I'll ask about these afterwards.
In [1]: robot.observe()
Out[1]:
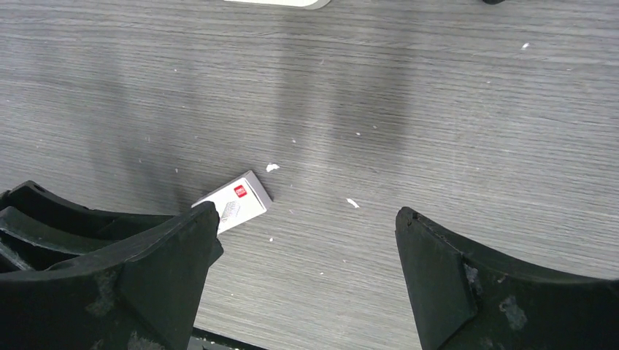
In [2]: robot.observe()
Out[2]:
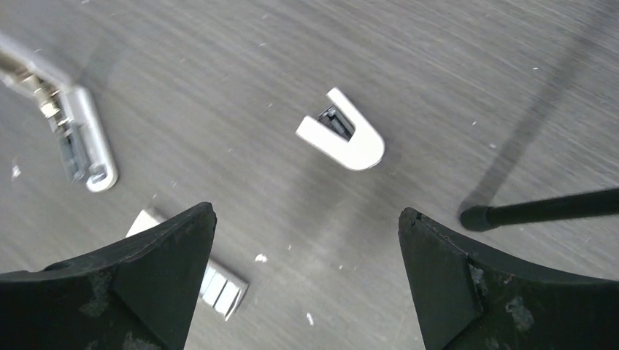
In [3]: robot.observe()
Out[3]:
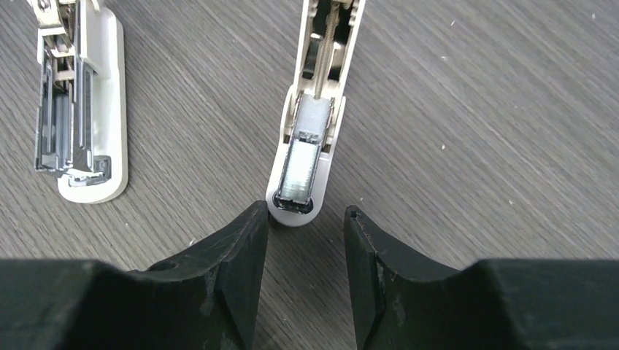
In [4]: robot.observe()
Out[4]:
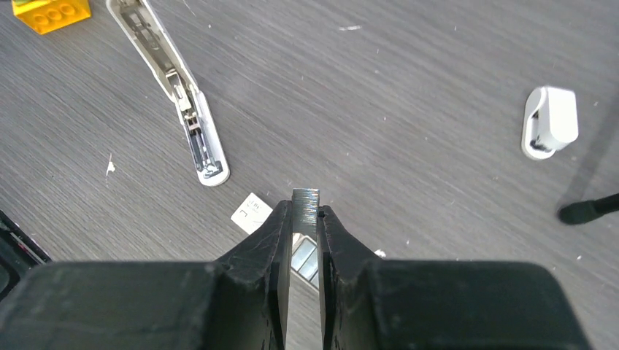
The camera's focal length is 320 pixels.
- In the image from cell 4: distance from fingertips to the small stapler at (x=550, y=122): 24.5 centimetres
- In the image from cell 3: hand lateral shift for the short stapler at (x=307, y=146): right by 0.1 centimetres
